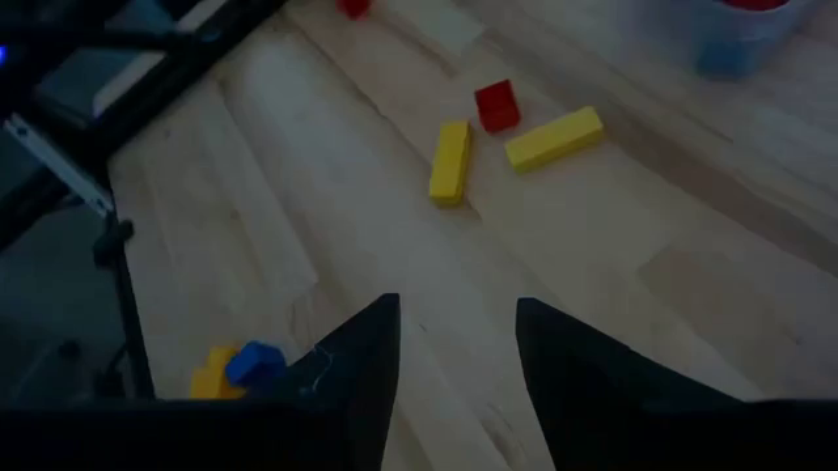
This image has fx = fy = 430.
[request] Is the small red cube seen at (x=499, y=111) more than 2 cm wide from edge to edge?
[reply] yes
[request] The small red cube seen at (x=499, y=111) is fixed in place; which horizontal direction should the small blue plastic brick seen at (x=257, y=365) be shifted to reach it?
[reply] right
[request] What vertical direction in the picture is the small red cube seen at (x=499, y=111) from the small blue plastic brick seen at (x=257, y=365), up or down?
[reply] up
